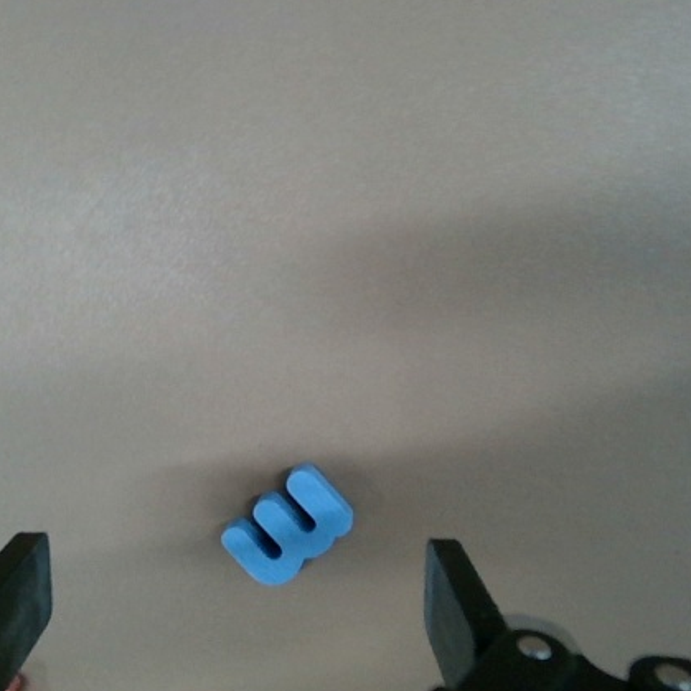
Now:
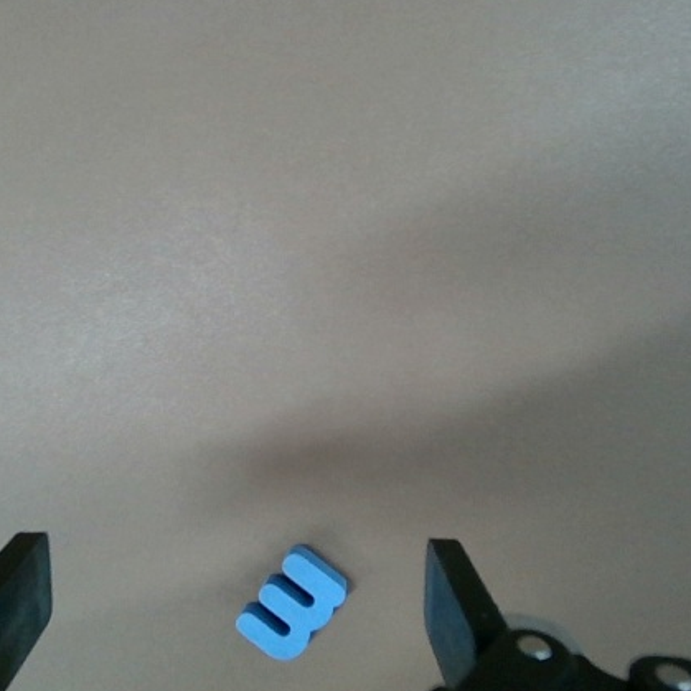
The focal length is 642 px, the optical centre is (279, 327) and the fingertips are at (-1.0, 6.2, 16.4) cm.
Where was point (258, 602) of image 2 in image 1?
[251, 517]
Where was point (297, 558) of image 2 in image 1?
[305, 476]
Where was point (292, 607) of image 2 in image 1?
[289, 529]
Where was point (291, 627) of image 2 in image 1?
[283, 550]
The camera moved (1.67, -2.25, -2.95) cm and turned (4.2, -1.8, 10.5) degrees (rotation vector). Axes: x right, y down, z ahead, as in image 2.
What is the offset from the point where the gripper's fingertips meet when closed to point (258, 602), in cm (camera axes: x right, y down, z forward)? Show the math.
In image 1: (251, 517)
Lens distortion: small
Without the rotation = (251, 517) rotated by (-4.2, 1.8, -10.5) degrees = (311, 569)
Parallax in x = 311 - 258 = 53 px
Pixels from centre = 311 - 279 = 32 px
Depth = (focal length * move right - pixels from centre * move ahead) / parallax = (642 * 1.67 - 32 * (-2.95)) / 53 = (1072.14 - (-94.4)) / 53 = 1166.54 / 53 = 22.0 cm
Right of the camera = (x - centre x) * depth / focal length = (258 - 279) * 22.0 / 642 = -0.7 cm
Down from the camera = (y - centre y) * depth / focal length = (602 - 327) * 22.0 / 642 = 9.4 cm
From the fingertips = (right, down, depth) - fingertips = (-0.7, 9.4, 22.0) - (-1.0, 6.2, 16.4) = (0.3, 3.2, 5.6) cm
Would the fingertips close on that exact spot? no
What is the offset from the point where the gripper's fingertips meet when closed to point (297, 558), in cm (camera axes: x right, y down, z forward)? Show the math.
In image 1: (305, 476)
Lens distortion: small
Without the rotation = (305, 476) rotated by (-4.2, 1.8, -10.5) degrees = (358, 517)
Parallax in x = 358 - 297 = 61 px
Pixels from centre = 358 - 279 = 79 px
Depth = (focal length * move right - pixels from centre * move ahead) / parallax = (642 * 1.67 - 79 * (-2.95)) / 61 = (1072.14 - (-233.05)) / 61 = 1305.19 / 61 = 21.4 cm
Right of the camera = (x - centre x) * depth / focal length = (297 - 279) * 21.4 / 642 = 0.6 cm
Down from the camera = (y - centre y) * depth / focal length = (558 - 327) * 21.4 / 642 = 7.7 cm
From the fingertips = (right, down, depth) - fingertips = (0.6, 7.7, 21.4) - (-1.0, 6.2, 16.4) = (1.6, 1.5, 5.0) cm
Would the fingertips close on that exact spot? no
